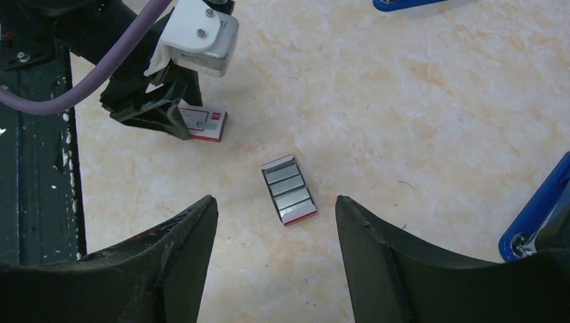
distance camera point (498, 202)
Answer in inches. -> 12.2 in from the camera.
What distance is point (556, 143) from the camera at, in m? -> That's 0.329 m.
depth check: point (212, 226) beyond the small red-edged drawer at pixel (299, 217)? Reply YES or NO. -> NO
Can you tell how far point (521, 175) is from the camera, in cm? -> Its depth is about 31.9 cm.
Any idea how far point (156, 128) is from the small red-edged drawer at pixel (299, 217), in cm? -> approx 18.0 cm
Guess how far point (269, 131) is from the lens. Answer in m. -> 0.354 m.
